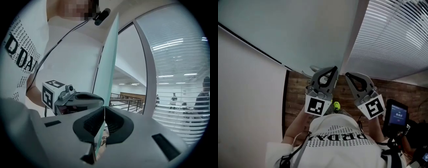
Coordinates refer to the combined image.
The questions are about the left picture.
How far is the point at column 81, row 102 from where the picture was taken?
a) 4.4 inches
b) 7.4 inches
a
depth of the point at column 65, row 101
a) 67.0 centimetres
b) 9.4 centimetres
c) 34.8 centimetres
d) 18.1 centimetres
b
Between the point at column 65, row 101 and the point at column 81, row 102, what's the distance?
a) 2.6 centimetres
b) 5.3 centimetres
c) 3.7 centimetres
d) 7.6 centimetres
c
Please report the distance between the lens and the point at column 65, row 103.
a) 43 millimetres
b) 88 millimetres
b
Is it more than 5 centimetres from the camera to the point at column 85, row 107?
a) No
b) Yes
b
